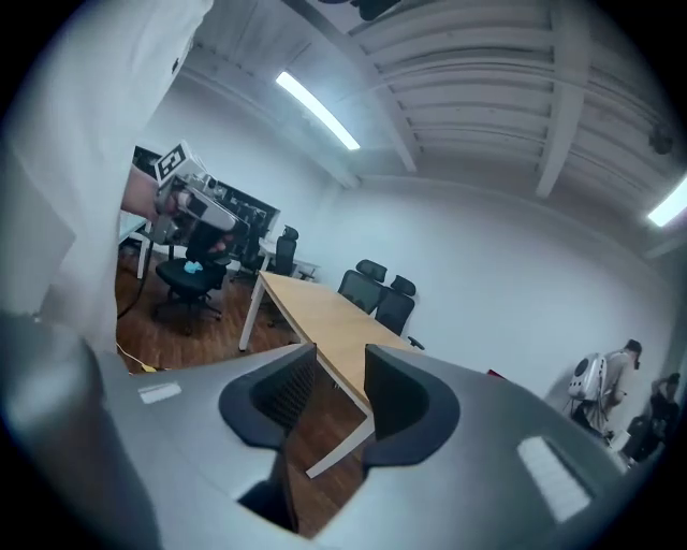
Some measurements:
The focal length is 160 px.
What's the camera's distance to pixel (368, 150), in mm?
About 2039 millimeters.

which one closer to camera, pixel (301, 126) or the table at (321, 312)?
The table at (321, 312).

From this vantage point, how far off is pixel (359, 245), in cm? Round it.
About 205 centimeters.

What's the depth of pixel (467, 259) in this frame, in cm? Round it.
About 126 centimeters.

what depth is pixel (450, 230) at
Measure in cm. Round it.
About 139 centimeters.

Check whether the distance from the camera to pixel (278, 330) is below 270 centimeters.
Yes.

